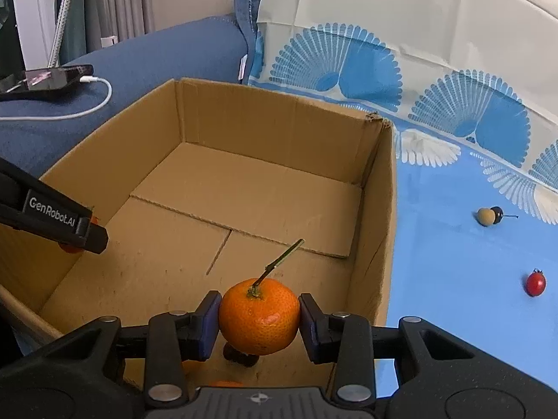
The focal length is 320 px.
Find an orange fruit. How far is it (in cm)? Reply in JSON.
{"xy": [259, 323], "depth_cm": 12.0}
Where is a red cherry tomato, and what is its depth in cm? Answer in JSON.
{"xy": [531, 286], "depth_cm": 30.8}
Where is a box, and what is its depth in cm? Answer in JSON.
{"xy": [202, 180], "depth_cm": 39.6}
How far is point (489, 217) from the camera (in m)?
0.389
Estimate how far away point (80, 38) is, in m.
0.667
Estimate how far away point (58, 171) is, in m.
0.248
